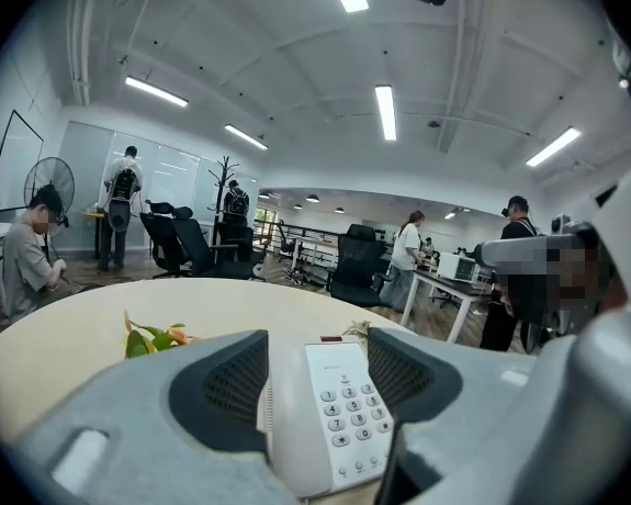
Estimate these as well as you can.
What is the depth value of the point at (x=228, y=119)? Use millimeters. 3356mm.
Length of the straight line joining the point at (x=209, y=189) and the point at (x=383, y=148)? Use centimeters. 455.1cm.
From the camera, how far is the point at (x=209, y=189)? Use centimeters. 380.6cm.
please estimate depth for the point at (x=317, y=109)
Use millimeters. 2990mm.
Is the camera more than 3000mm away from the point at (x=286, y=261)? Yes.
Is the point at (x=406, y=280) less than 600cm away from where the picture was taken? Yes.
